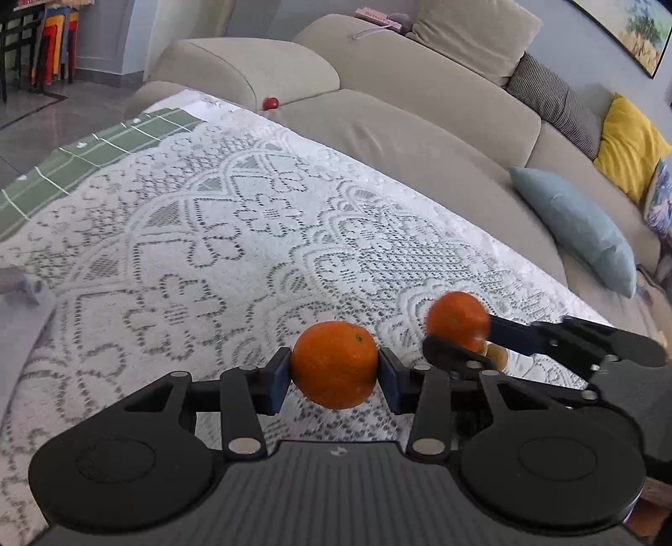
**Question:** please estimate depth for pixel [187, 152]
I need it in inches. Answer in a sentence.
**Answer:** Pixel [187, 152] lies at roughly 12.2 in from the camera.

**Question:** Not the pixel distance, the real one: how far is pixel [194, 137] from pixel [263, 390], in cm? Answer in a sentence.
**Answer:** The 3D distance between pixel [194, 137] and pixel [263, 390] comes to 36.2 cm.

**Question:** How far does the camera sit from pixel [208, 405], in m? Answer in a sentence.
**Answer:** In this image, the depth of pixel [208, 405] is roughly 0.089 m.

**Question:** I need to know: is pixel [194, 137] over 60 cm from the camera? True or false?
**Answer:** false

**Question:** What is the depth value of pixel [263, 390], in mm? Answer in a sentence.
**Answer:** The distance from the camera to pixel [263, 390] is 100 mm.

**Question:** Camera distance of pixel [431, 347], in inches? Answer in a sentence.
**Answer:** Pixel [431, 347] sits 6.9 in from the camera.

